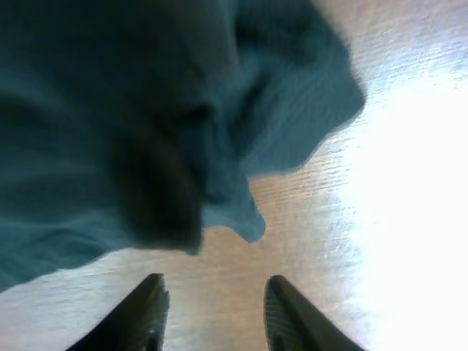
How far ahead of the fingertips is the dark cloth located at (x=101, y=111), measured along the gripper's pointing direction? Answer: 63 mm
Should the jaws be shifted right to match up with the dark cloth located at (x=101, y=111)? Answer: no
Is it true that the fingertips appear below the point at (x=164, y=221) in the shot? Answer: yes
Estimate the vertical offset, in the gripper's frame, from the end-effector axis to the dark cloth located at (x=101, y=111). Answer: up: 39 mm
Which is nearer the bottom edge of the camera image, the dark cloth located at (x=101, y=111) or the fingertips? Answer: the fingertips
